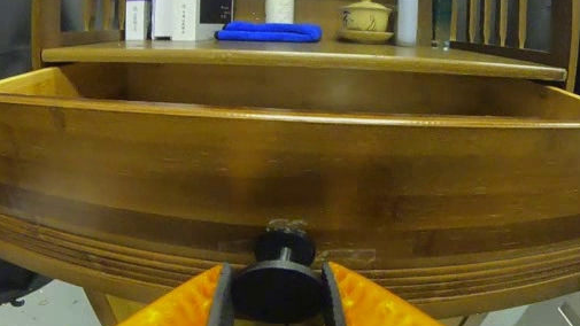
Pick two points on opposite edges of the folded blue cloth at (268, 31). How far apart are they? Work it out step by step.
Real size: about 13.8 cm
Edge pixels: (221, 30), (322, 33)
Size in pixels = sqrt((322 - 221)^2 + (33 - 30)^2) = 101 px
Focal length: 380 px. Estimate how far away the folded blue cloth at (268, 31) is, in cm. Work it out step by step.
Distance from the camera = focal length * real size / size in pixels = 380 * 13.8 / 101 = 51.9 cm
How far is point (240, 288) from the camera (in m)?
0.117
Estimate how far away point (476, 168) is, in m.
0.135
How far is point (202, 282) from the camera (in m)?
0.122
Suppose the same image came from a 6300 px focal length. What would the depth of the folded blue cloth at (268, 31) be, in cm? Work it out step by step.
Distance from the camera = focal length * real size / size in pixels = 6300 * 13.8 / 101 = 860.8 cm
